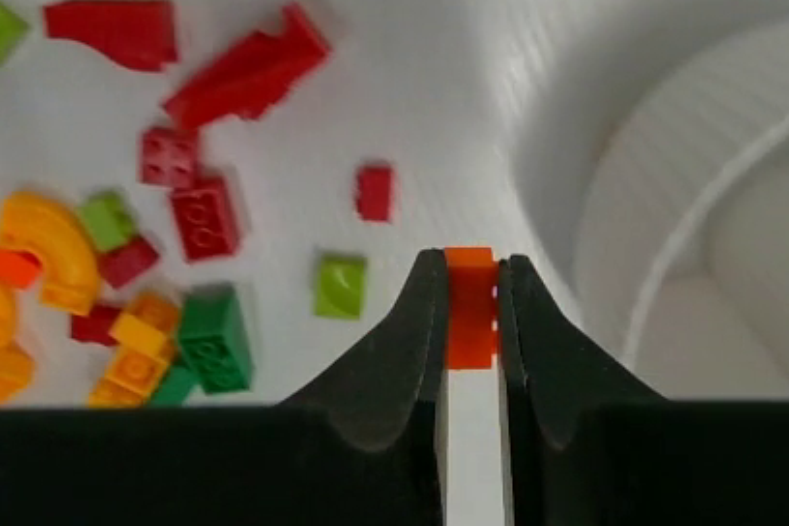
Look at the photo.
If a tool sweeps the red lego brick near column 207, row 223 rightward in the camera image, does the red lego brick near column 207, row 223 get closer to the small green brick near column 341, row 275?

Yes.

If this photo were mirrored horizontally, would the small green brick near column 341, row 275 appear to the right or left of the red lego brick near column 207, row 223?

Left.

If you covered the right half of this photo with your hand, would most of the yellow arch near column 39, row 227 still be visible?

Yes.

